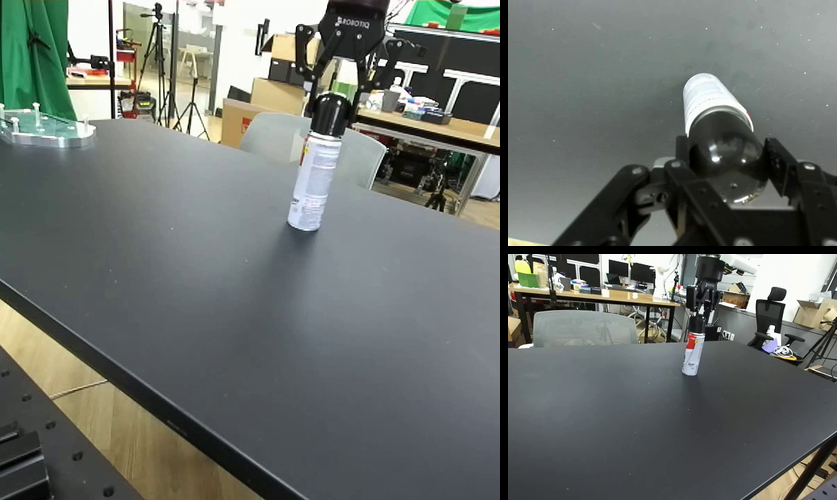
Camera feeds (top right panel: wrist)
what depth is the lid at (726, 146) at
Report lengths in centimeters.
Approximately 14.6 cm.
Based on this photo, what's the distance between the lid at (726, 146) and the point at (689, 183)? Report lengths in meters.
Straight line: 0.054 m.
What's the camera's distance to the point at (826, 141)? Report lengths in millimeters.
It's roughly 347 mm from the lens.
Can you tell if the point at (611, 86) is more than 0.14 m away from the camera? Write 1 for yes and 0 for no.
1
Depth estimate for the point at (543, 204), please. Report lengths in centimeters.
Close to 39.3 cm.
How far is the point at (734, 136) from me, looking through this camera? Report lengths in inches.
Maybe 5.9 in.
